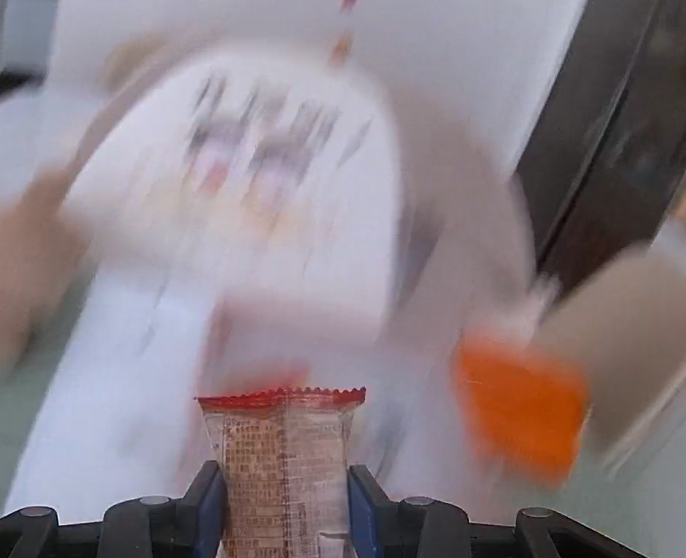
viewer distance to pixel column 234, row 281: 48.5 cm
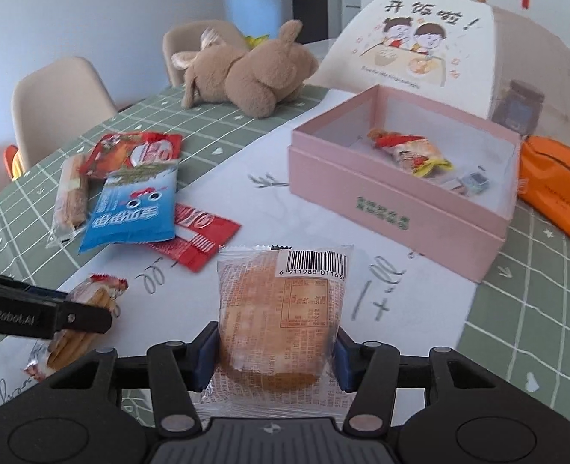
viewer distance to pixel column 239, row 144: 40.2 cm
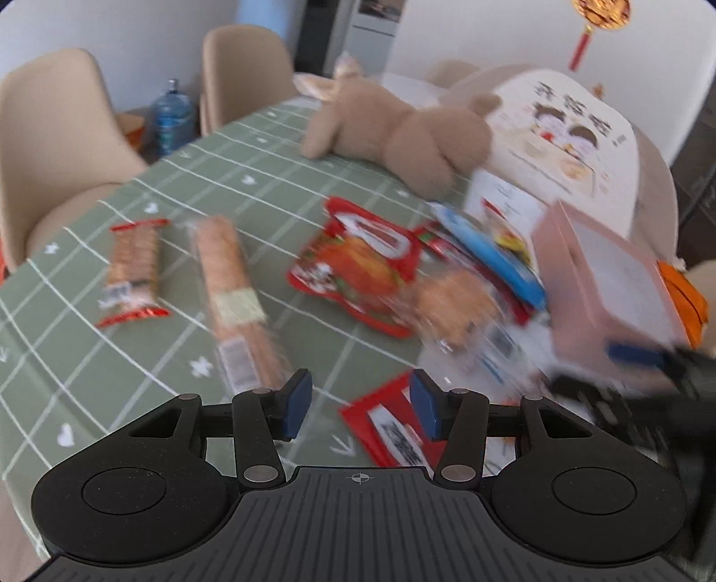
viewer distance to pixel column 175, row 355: 19.1 cm
